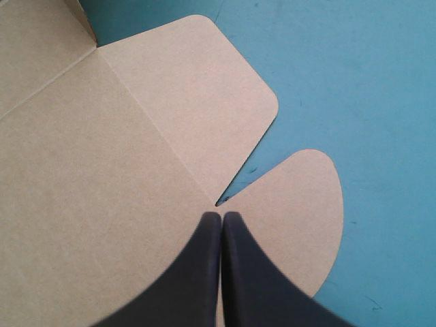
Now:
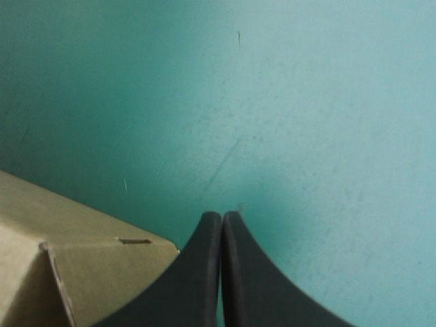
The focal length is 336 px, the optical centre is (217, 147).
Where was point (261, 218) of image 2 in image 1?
out of view
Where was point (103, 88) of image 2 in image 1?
out of view
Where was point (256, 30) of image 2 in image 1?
out of view
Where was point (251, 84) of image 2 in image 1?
out of view
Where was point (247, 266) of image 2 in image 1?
on the gripper
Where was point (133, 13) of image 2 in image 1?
out of view
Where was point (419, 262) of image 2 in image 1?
out of view
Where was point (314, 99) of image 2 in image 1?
out of view
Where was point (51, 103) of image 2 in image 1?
out of view
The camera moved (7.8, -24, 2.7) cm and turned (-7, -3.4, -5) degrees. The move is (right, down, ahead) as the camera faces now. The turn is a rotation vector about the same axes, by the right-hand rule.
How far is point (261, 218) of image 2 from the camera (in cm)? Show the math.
Same point in image 1: out of view, so can't triangulate
Depth ≈ 26.2 cm
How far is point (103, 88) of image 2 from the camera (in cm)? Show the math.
Same point in image 1: out of view, so can't triangulate
Depth ≈ 28.8 cm
